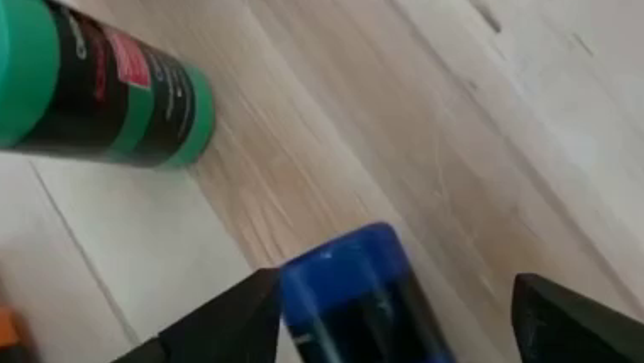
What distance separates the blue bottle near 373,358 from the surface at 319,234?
about 4.5 cm
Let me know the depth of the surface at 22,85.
about 10.0 cm
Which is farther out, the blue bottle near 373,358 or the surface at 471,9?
the surface at 471,9
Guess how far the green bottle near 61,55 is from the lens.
about 10.7 cm
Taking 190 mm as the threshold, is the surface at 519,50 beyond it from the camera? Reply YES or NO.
NO
